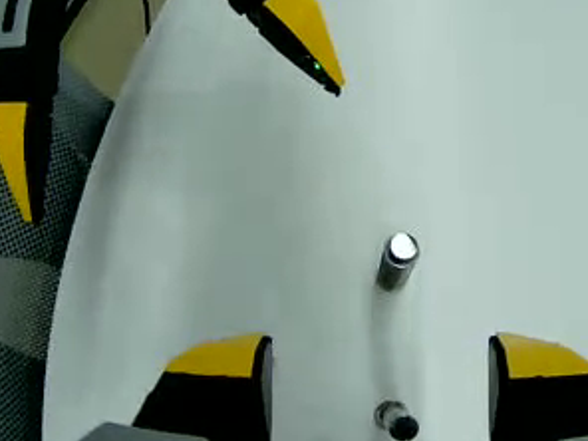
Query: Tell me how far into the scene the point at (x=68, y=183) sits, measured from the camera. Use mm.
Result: About 294 mm.
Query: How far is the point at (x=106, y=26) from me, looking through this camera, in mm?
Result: About 1459 mm.
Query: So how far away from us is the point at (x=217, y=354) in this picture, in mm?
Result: About 102 mm.
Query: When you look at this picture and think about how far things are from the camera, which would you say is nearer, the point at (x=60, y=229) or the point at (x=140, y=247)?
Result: The point at (x=140, y=247).
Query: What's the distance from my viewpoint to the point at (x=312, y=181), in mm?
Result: About 256 mm.
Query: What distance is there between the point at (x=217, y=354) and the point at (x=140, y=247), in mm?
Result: About 170 mm.
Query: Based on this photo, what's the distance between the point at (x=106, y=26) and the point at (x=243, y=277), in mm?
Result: About 1635 mm.
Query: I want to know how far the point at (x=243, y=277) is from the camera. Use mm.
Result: About 239 mm.
